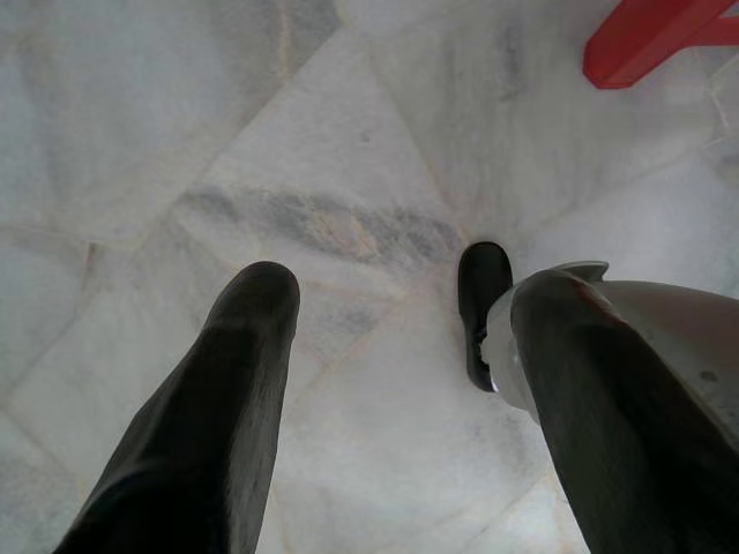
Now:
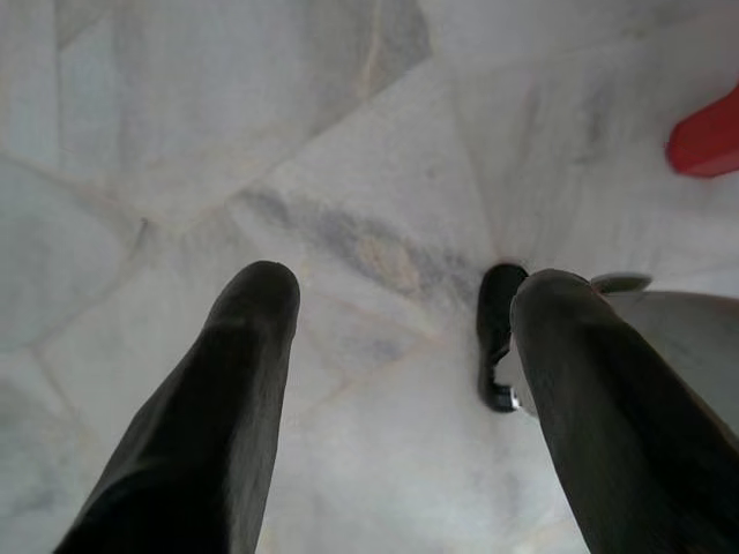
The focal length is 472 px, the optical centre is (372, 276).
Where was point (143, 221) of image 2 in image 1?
[90, 246]
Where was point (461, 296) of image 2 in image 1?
[421, 251]
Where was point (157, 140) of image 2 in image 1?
[88, 162]
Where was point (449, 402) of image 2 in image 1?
[432, 359]
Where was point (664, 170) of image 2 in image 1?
[586, 88]
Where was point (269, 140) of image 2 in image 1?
[200, 139]
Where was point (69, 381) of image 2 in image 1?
[45, 428]
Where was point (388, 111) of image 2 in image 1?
[311, 86]
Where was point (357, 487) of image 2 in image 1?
[360, 467]
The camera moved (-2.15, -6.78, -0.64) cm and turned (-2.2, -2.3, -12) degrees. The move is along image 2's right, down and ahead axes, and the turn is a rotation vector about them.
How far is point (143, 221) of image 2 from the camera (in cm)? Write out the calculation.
Match in image 1: (90, 246)
Lens distortion: small
With the camera's turn undone = (90, 246) rotated by (2.2, 2.3, 12) degrees = (127, 174)
Disparity in y = 174 - 221 = -47 px
Pixels from centre = 174 - 276 = -102 px
Depth = (focal length * move down - pixels from centre * move ahead) / disparity = (472 * (-6.78) - (-102) * (-0.64)) / (-47) = (-3200.16 - 65.28) / (-47) = -3265.44 / (-47) = 69.5 cm
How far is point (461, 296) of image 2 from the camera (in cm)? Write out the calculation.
Match in image 1: (421, 251)
Lens distortion: small
With the camera's turn undone = (421, 251) rotated by (2.2, 2.3, 12) degrees = (446, 246)
Disparity in y = 246 - 296 = -50 px
Pixels from centre = 246 - 276 = -30 px
Depth = (focal length * move down - pixels from centre * move ahead) / disparity = (472 * (-6.78) - (-30) * (-0.64)) / (-50) = (-3200.16 - 19.2) / (-50) = -3219.36 / (-50) = 64.4 cm
